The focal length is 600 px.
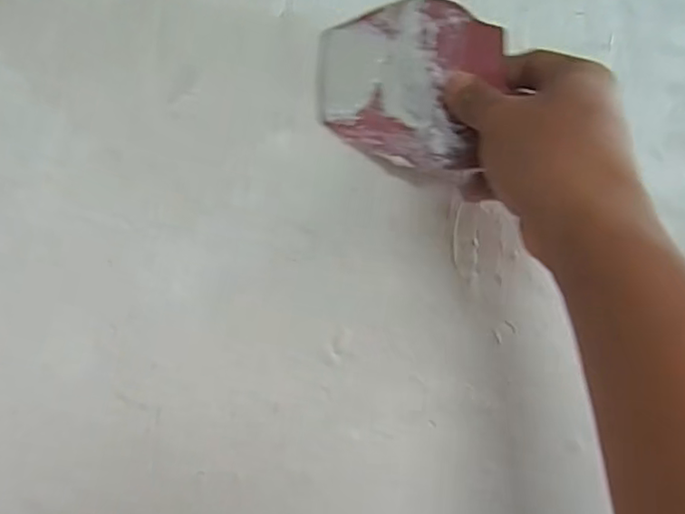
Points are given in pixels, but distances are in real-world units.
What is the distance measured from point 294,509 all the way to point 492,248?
0.604 ft

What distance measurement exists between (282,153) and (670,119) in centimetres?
26.4

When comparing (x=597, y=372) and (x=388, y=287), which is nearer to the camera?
(x=597, y=372)

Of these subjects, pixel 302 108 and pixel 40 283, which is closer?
pixel 40 283

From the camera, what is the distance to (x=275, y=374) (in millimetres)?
307

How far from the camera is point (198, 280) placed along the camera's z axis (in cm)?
30.5

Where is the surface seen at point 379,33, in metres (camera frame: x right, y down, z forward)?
(0.020, -0.125, 0.350)

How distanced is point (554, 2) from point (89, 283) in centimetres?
33.2

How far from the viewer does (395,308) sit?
334mm

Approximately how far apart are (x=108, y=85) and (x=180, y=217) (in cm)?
7.5

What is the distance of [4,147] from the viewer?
0.942 ft

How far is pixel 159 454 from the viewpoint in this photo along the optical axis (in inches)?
11.20

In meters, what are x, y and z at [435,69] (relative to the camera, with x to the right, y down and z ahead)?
(0.052, -0.104, 0.346)

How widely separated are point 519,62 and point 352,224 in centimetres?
12.8

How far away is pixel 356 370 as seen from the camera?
0.320m

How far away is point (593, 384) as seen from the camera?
253 millimetres

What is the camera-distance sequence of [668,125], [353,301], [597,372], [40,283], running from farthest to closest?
1. [668,125]
2. [353,301]
3. [40,283]
4. [597,372]

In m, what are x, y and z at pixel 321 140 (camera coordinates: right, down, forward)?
(-0.012, -0.063, 0.338)

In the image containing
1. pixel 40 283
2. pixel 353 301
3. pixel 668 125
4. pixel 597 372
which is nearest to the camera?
pixel 597 372

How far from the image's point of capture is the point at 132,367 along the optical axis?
288 mm

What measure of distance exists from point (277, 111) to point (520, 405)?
215 millimetres

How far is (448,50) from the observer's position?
1.141ft

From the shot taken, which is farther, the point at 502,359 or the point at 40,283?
the point at 502,359
